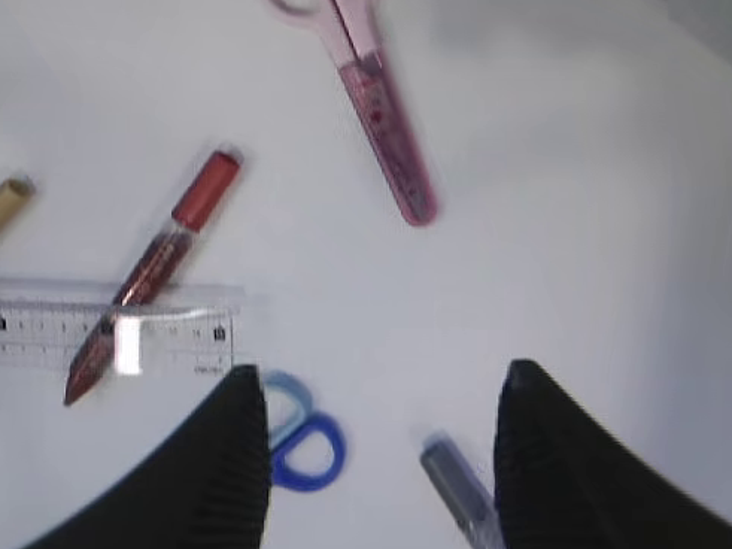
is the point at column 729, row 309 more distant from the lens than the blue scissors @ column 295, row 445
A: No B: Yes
A
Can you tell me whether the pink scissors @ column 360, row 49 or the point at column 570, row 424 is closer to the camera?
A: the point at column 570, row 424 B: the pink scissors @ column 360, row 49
A
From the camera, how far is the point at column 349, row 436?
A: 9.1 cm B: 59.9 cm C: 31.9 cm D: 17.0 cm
C
